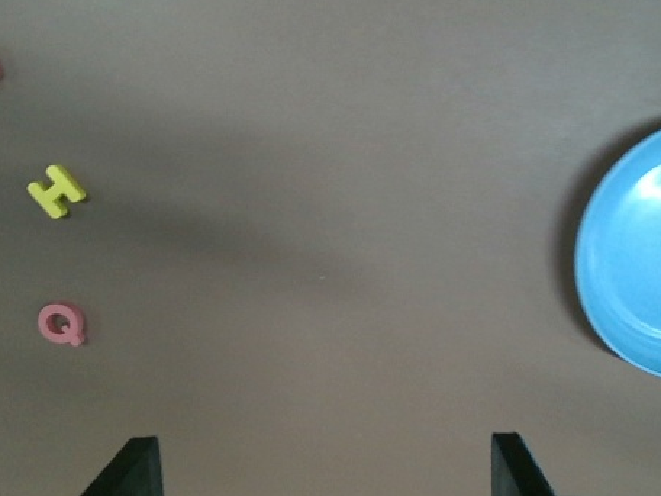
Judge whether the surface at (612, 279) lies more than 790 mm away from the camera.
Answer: No.
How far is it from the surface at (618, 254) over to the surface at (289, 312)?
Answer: It's about 252 mm.
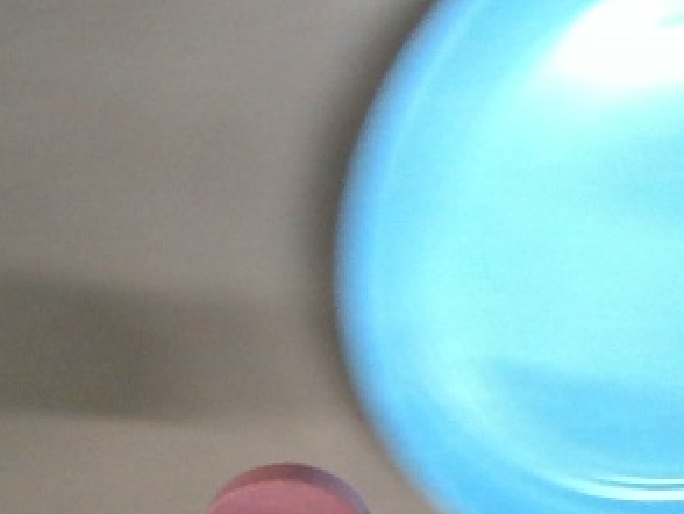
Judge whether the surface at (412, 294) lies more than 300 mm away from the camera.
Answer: No.
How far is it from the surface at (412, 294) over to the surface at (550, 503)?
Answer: It's about 75 mm.
